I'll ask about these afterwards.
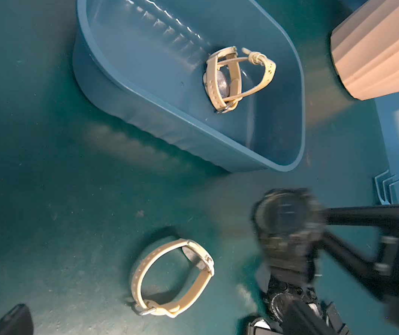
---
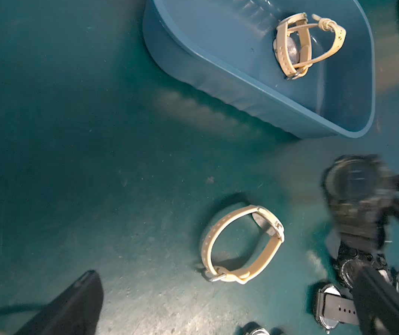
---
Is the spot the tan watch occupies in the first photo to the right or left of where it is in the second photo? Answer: left
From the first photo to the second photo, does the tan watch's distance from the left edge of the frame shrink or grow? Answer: grow
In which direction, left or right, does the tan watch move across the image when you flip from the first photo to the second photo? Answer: right
